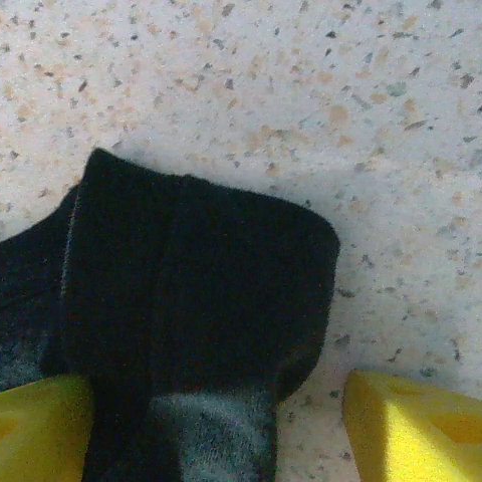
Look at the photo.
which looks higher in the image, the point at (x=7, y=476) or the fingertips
In the image, the fingertips appear higher than the point at (x=7, y=476).
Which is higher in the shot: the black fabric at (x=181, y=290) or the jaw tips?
In the shot, the black fabric at (x=181, y=290) appears higher than the jaw tips.
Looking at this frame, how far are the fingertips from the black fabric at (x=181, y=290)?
The black fabric at (x=181, y=290) is 0.029 metres away.
